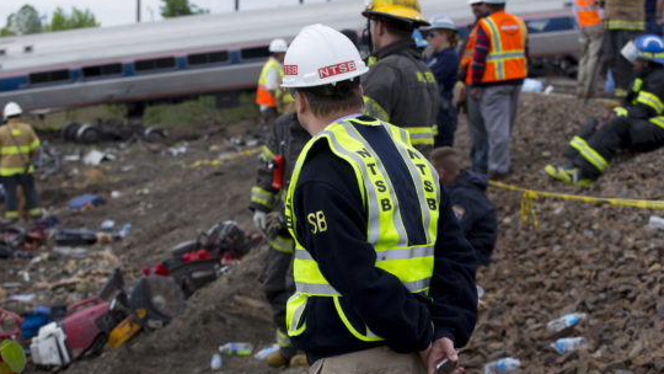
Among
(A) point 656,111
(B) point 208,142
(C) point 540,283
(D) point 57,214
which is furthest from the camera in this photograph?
(B) point 208,142

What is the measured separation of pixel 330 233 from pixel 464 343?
63 cm

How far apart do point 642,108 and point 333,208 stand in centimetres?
679

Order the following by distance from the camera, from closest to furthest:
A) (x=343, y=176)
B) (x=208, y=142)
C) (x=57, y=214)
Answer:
(x=343, y=176), (x=57, y=214), (x=208, y=142)

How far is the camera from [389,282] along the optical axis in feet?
6.85

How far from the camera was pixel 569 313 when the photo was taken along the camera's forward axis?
5.17 meters

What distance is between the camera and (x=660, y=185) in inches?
278

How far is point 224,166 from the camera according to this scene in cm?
1640

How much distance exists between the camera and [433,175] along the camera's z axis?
2361 mm

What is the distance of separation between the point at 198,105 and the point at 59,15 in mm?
15436

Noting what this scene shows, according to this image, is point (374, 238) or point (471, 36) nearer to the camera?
point (374, 238)

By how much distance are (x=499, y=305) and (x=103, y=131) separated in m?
18.5

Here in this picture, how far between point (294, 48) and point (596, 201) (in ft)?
16.8

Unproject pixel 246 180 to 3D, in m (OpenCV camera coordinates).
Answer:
(-1.67, -0.13, 14.43)

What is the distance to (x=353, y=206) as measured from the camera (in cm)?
210

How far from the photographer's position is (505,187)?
27.0 feet

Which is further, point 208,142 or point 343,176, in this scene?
point 208,142

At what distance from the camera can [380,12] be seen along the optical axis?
4.13 metres

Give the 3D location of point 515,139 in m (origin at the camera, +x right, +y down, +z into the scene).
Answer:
(2.59, -0.67, 10.39)

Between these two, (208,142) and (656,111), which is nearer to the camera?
(656,111)

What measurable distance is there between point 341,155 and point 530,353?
314 cm

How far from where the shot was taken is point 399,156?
7.49 ft

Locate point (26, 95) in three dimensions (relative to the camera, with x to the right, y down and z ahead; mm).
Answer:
(-9733, -2918, 23436)
